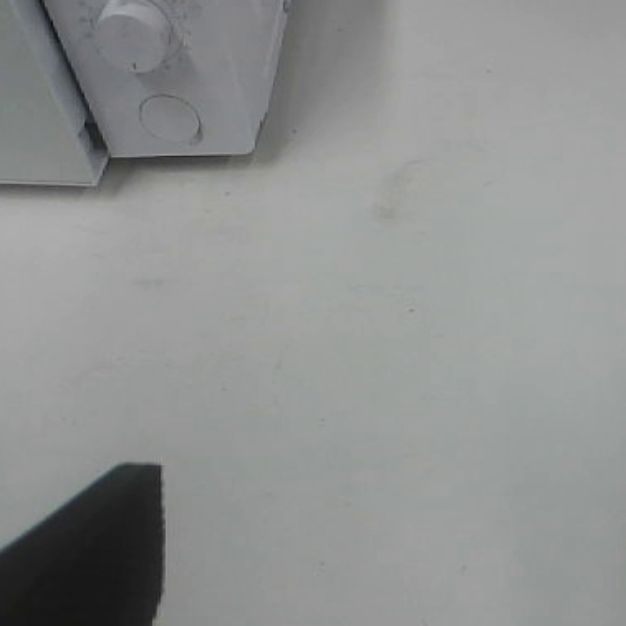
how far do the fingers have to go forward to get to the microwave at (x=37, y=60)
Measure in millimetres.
387 millimetres
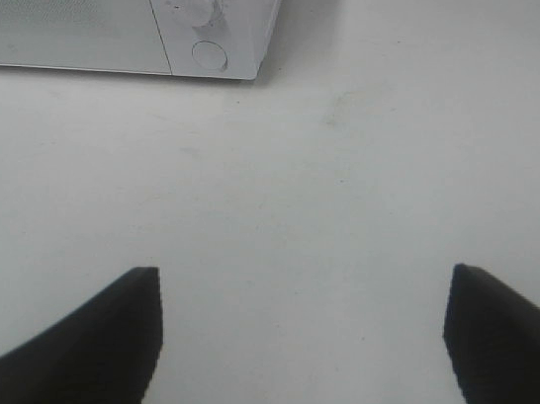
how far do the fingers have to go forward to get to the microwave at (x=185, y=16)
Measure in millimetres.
372 millimetres
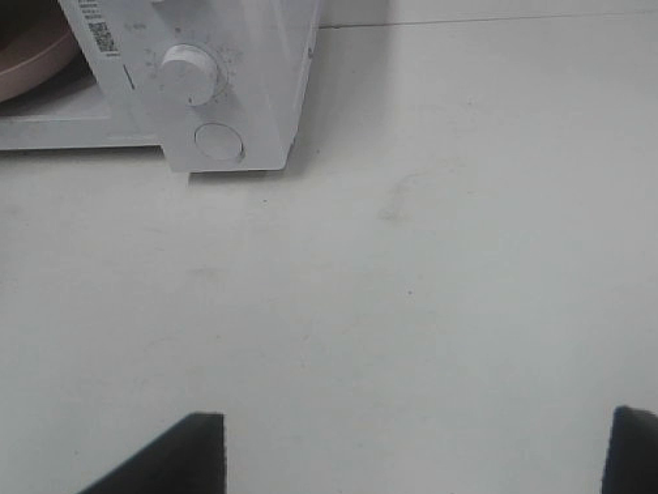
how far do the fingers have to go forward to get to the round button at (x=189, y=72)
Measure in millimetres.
355 millimetres
